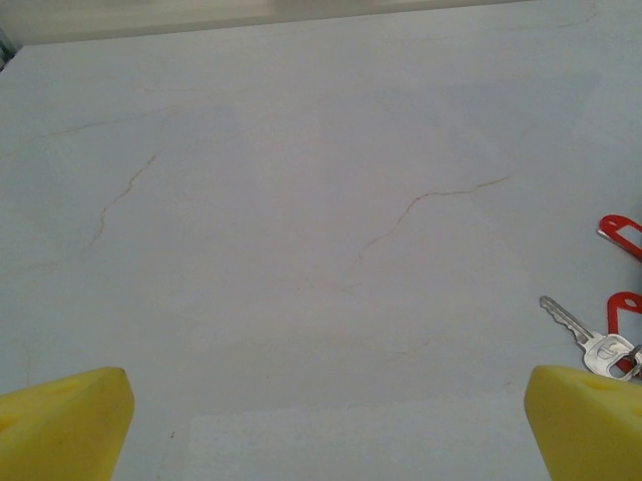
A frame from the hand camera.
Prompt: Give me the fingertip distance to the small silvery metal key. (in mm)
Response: 177 mm

